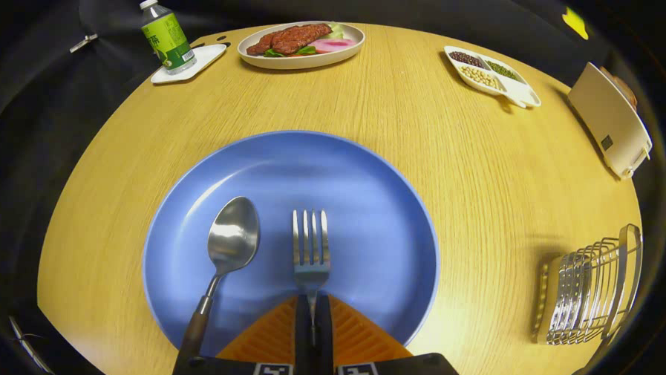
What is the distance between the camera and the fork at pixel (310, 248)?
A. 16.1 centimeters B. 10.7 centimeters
A
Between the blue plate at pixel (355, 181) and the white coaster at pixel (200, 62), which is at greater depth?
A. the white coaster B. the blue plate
A
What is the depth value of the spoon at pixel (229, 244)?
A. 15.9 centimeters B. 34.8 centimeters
A
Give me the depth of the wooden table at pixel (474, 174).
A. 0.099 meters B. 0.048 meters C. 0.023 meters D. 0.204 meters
D
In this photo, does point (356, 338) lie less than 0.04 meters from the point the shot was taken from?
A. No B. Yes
A
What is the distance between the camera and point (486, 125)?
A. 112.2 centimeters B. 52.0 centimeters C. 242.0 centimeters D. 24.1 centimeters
D
